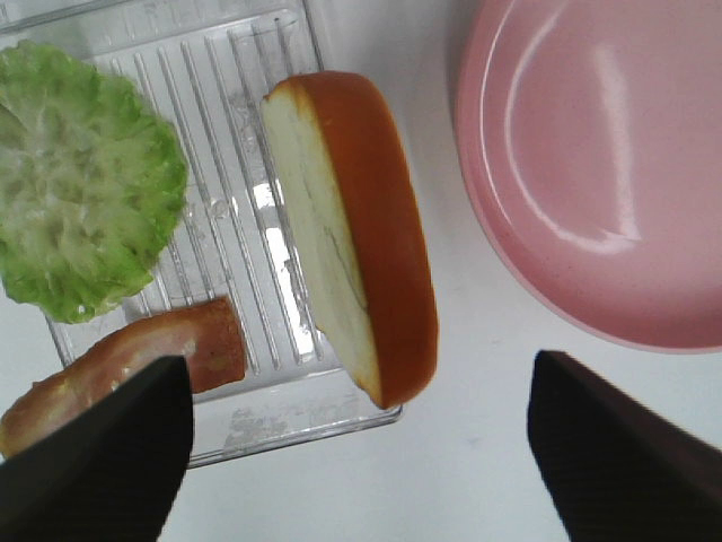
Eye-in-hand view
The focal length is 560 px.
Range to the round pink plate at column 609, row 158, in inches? About 10.2 in
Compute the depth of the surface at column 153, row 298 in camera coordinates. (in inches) About 10.8 in
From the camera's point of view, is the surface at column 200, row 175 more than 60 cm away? No
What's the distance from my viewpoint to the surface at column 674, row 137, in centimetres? About 25.7 cm
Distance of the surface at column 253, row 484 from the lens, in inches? About 11.5 in
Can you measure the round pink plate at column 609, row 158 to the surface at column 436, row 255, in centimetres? About 9.1 cm
